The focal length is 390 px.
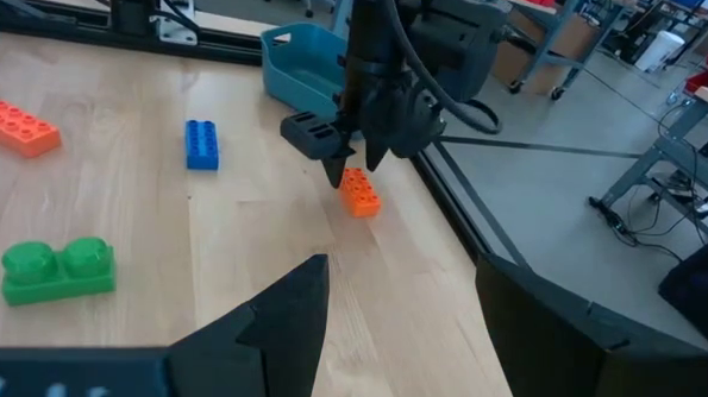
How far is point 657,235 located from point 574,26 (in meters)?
1.892

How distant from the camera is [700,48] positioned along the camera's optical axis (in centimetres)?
468.6

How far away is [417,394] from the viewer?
30.9 cm

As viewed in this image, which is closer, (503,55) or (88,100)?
(88,100)

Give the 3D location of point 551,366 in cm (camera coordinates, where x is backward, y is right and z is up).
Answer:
(-6.9, 3.7, -3.1)

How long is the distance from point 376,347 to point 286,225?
0.153m

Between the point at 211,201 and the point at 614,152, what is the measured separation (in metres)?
3.736

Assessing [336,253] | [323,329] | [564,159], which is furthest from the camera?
[564,159]

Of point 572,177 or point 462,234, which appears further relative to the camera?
point 572,177

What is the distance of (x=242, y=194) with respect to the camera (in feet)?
1.360

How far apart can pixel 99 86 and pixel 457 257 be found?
47.7cm

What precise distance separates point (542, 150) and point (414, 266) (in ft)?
9.176

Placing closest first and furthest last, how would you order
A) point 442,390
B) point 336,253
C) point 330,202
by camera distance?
point 442,390
point 336,253
point 330,202

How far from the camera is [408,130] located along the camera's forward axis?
0.356 meters

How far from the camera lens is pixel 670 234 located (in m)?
2.429

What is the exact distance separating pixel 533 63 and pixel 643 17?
10.196 feet

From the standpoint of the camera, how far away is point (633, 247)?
7.297 ft

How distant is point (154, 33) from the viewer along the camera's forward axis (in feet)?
1.823

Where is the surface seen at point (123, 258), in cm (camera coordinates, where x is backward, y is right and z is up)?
(-32.2, -19.2, -5.0)

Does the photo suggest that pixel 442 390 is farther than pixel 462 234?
No

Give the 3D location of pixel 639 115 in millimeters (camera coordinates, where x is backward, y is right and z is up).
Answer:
(-4193, 3211, 929)

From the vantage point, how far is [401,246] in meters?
0.429

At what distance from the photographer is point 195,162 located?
1.354 ft
